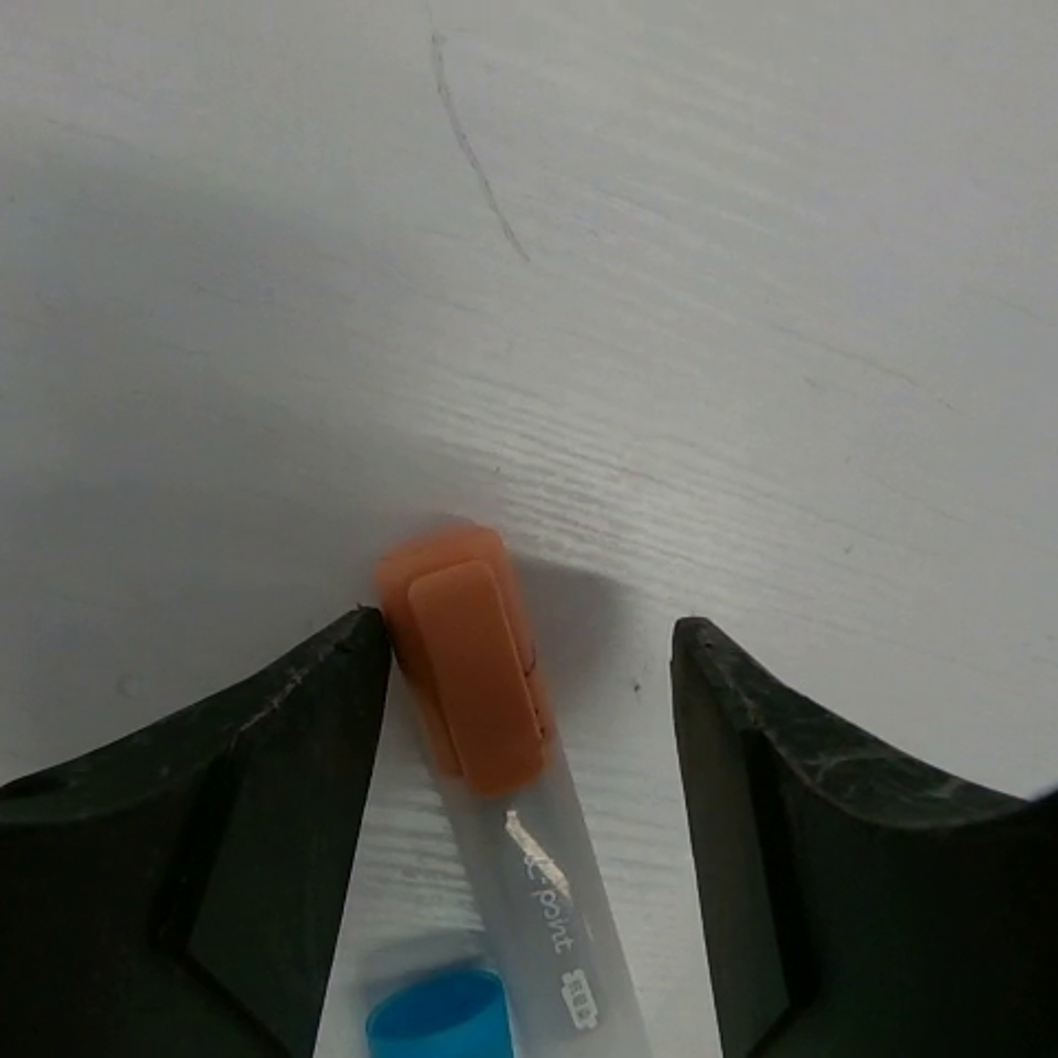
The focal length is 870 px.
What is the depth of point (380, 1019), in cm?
15.8
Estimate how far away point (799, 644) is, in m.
0.18
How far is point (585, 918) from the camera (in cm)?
17.4
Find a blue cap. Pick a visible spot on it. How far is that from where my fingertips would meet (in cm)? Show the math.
Where the fingertips would meet: pixel (525, 634), depth: about 14.9 cm
Blue cap: pixel (435, 1019), depth: about 15.6 cm
Forward = object depth - fingertip depth = 15.6 - 14.9 = 0.7 cm
Right of the fingertips: about -1.7 cm
Down from the fingertips: about 7.1 cm
Straight-line distance = sqrt(forward^2 + right^2 + down^2) = sqrt(0.7^2 + (-1.7)^2 + 7.1^2) = 7.3 cm
